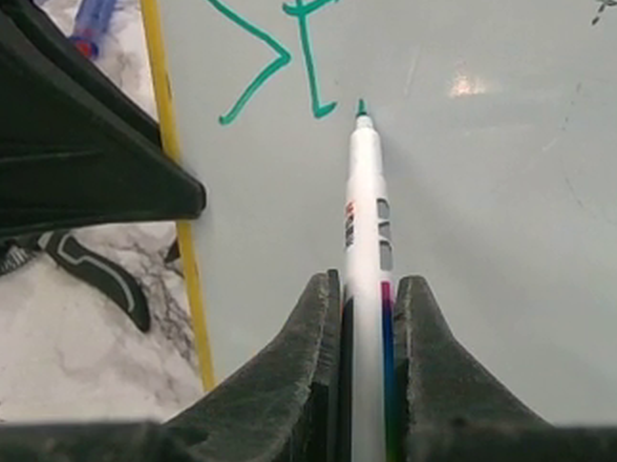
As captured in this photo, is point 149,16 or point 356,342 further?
point 149,16

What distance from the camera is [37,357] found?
433 millimetres

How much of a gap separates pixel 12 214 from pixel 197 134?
6.1cm

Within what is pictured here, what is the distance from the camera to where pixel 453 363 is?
0.101m

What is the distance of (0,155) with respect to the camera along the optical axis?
0.232 m

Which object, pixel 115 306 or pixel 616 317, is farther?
pixel 115 306

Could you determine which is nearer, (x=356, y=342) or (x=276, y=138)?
(x=356, y=342)

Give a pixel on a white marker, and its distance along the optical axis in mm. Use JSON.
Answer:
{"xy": [363, 203], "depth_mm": 166}

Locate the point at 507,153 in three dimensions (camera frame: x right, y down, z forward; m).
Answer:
(0.048, -0.019, 0.177)

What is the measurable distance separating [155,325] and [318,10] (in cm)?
26.9

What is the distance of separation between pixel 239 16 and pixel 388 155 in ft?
0.183

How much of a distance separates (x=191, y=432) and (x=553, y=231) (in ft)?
0.407

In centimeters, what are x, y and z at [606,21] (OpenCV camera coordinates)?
(6.2, -4.4, 14.8)

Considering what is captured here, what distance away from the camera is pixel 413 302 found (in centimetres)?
13.1

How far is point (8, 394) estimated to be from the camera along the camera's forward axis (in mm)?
424

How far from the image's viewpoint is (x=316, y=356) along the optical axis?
10.6 centimetres

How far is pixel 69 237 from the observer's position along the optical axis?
465 mm

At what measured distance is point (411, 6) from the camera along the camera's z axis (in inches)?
6.82
